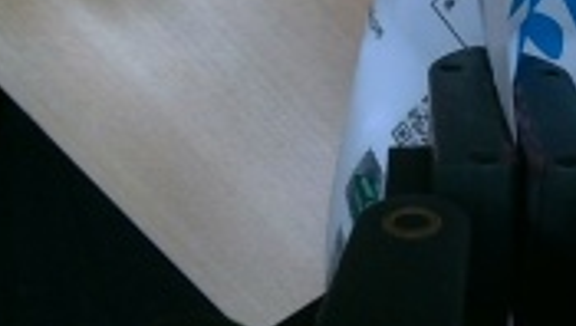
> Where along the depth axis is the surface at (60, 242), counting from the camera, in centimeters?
30.2 centimeters
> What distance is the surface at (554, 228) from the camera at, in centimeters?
7.7 centimeters
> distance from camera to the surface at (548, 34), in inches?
4.6 inches
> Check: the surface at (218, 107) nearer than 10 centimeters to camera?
no
